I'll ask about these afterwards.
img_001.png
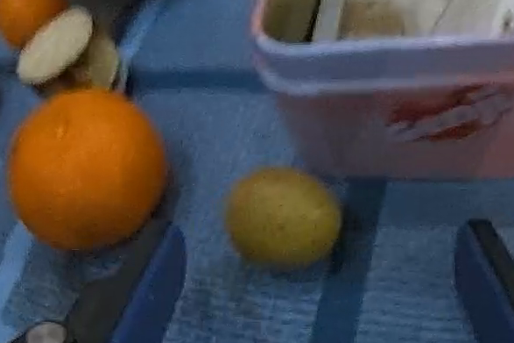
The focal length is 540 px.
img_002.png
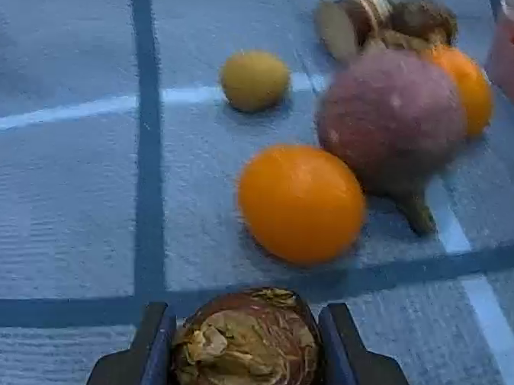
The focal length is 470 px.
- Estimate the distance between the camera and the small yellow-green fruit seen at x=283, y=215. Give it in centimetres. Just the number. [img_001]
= 11.7
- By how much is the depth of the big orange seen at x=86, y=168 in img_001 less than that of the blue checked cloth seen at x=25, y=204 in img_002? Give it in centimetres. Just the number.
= 4.2
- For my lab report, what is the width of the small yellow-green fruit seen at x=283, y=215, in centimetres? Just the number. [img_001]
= 2.7
